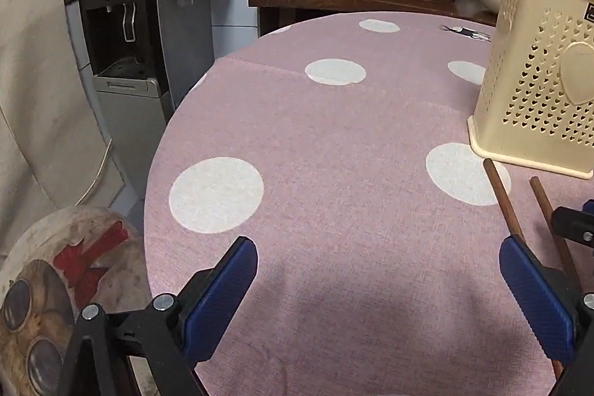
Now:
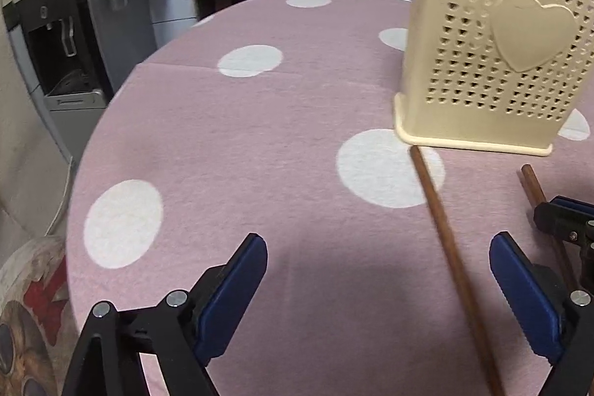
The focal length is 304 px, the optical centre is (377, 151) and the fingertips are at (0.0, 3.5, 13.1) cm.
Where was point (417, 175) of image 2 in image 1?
[490, 182]
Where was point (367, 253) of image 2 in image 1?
[455, 237]
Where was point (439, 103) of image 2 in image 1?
[512, 125]
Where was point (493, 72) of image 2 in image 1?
[556, 103]
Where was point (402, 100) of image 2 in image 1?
[476, 121]
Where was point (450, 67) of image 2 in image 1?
[525, 96]
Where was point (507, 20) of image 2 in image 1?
[571, 63]
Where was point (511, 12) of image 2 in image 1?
[574, 57]
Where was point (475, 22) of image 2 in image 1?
[549, 62]
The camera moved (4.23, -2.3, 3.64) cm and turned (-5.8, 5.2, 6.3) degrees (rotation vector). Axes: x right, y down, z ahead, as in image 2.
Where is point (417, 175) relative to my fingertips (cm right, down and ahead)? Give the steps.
Match in image 1: (490, 182)
Lens distortion: too large to triangulate
Estimated depth ≈ 19.5 cm
Right of the camera = (x - centre x) × depth / focal length = (417 - 377) × 19.5 / 304 = 2.6 cm
Down from the camera = (y - centre y) × depth / focal length = (175 - 151) × 19.5 / 304 = 1.5 cm
Offset = (right, down, depth) - fingertips = (2.6, 1.5, 19.5) - (0.0, 3.5, 13.1) = (2.6, -2.0, 6.4) cm
If I closed now, would that point be between the fingertips? no
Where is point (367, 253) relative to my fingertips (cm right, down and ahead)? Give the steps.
Match in image 1: (455, 237)
Lens distortion: too large to triangulate
Estimated depth ≈ 15.4 cm
Right of the camera ≈ -0.5 cm
Down from the camera ≈ 5.4 cm
Offset = (right, down, depth) - fingertips = (-0.5, 5.4, 15.4) - (0.0, 3.5, 13.1) = (-0.5, 1.9, 2.3) cm
If I closed now, would that point be between the fingertips? no
